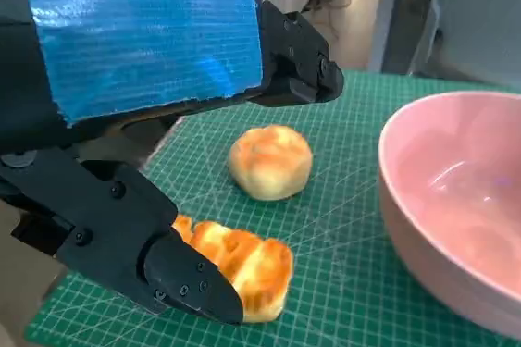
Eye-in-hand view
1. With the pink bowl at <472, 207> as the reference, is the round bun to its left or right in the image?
left
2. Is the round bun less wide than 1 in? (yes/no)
No.
